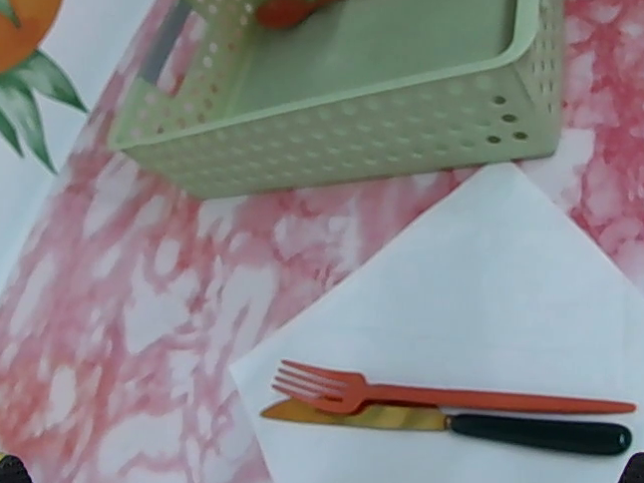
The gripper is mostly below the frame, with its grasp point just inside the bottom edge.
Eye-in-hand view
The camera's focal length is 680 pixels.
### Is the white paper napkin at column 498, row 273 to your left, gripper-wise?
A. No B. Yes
A. No

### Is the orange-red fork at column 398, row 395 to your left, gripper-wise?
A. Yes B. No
B. No

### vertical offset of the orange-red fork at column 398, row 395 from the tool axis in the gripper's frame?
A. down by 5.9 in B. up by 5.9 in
A. down by 5.9 in

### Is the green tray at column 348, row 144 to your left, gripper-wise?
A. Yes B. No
B. No

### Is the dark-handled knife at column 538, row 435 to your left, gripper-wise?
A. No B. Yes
A. No

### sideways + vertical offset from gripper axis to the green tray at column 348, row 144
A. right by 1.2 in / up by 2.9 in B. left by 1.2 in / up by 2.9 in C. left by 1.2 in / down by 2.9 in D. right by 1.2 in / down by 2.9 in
D. right by 1.2 in / down by 2.9 in

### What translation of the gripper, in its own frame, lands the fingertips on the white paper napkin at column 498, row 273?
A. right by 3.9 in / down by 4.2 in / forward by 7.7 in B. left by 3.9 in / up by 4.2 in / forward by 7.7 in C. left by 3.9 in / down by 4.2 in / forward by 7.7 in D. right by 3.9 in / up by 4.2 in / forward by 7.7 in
A. right by 3.9 in / down by 4.2 in / forward by 7.7 in

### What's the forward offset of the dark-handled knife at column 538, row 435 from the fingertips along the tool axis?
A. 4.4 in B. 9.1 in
A. 4.4 in

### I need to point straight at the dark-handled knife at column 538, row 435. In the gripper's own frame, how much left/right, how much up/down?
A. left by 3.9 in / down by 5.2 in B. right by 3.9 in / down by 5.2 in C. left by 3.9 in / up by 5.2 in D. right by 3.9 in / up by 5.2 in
B. right by 3.9 in / down by 5.2 in

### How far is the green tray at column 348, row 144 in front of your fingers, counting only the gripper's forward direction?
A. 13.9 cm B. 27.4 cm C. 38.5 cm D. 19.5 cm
B. 27.4 cm

